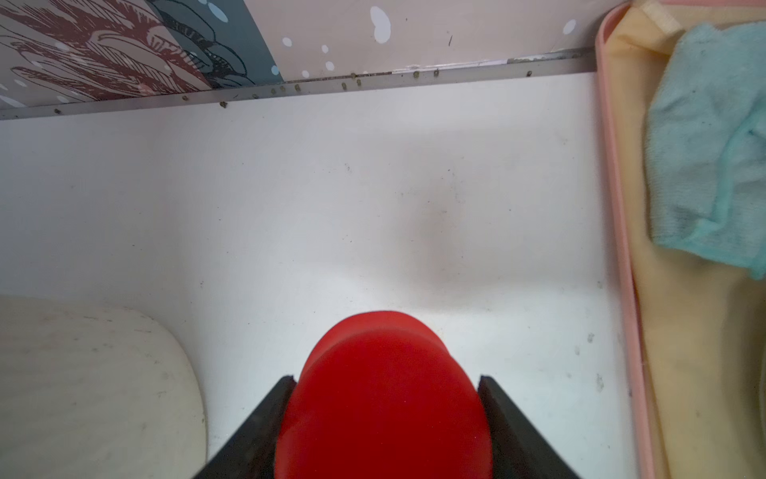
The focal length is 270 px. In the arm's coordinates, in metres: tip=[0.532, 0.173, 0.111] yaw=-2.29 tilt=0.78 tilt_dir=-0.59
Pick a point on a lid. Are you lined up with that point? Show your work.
Lid: pixel (374, 418)
Spot straight below the gripper: (386, 390)
Error right in the image ~ -0.001 m
Error up in the image ~ -0.003 m
Image right, in the arm's axes = (cos(yaw), sin(yaw)) = (cos(-2.29), sin(-2.29)) = (-0.659, -0.752)
Image up, in the arm's axes = (-sin(yaw), cos(yaw)) = (0.752, -0.659)
Move = error right * image right + error up * image up = -0.001 * (-0.659, -0.752) + (-0.003) * (0.752, -0.659) = (-0.002, 0.003) m
Target = tip + move = (0.532, 0.173) + (-0.002, 0.003) = (0.530, 0.176) m
Length of the move = sqrt((-0.002)**2 + 0.003**2) = 0.004 m
Lined up (within 0.02 m)? 0.004 < 0.02, so yes
